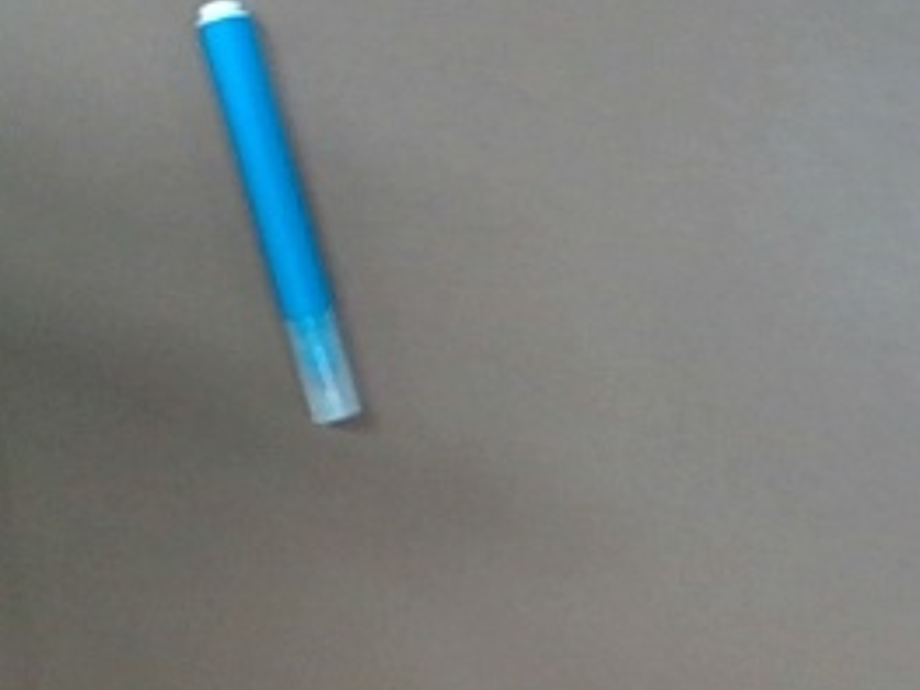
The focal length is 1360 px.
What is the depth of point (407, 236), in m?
0.43
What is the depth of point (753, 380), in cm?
43.4
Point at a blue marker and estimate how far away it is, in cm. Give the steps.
Position in the image: (225, 26)
Opposite edges: (218, 3), (340, 420)
Apparent size = sqrt((340 - 218)^2 + (420 - 3)^2) = 434 px
Actual size: about 13.2 cm
Depth = focal length * actual size / apparent size = 1360 * 13.2 / 434 = 41.4 cm
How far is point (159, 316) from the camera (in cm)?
43.8
